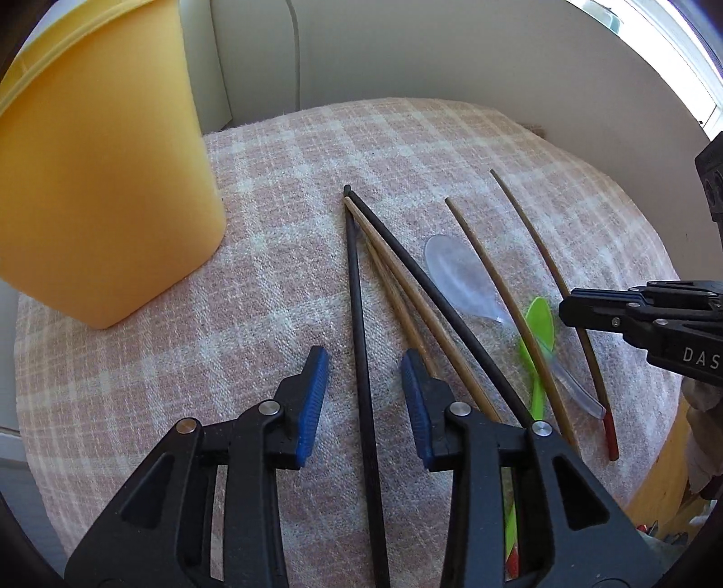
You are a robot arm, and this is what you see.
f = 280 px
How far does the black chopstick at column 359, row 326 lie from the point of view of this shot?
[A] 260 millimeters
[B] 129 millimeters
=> B
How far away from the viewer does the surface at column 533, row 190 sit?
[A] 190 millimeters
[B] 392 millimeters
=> A
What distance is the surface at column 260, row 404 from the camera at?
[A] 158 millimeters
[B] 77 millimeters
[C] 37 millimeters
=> B
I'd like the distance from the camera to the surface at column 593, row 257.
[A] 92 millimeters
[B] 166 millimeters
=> B
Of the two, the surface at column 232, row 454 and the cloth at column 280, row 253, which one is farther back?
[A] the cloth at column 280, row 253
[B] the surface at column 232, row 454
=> A
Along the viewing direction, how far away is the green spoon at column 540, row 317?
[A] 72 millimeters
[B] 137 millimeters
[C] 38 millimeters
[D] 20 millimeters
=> B
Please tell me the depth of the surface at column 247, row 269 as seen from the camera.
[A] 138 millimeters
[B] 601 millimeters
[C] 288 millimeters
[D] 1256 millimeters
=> A
